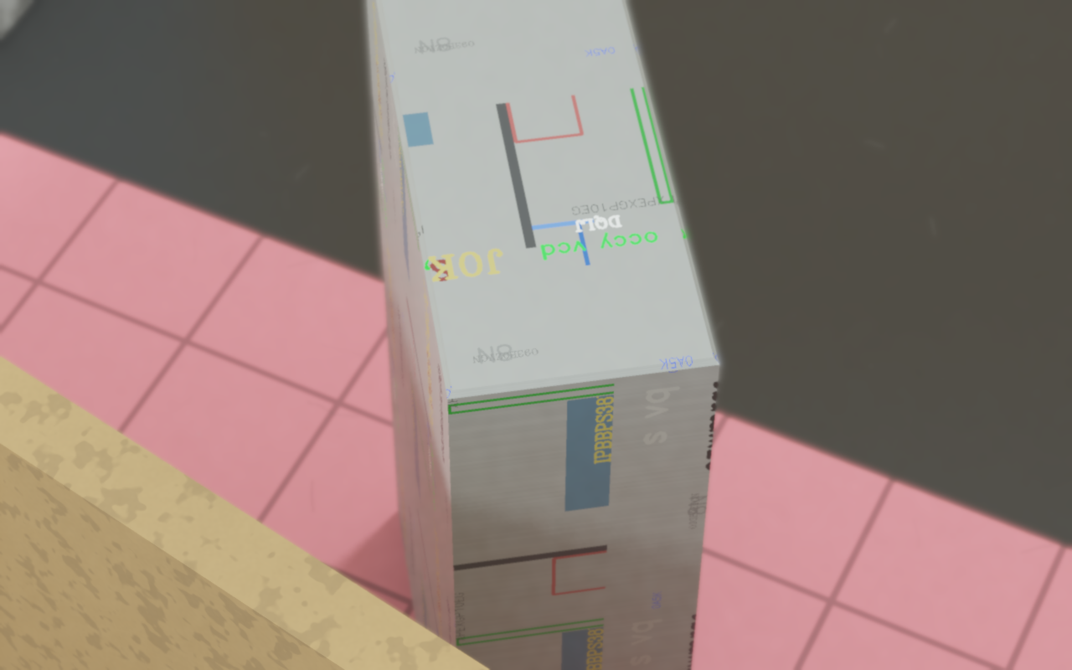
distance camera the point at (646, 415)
0.38 metres.
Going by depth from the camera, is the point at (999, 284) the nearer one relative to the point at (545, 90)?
No.
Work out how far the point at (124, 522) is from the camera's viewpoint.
0.35 metres.
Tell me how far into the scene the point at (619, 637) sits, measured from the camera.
0.42 metres.
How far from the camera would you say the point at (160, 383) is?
0.58 metres.
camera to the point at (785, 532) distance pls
0.55 metres.
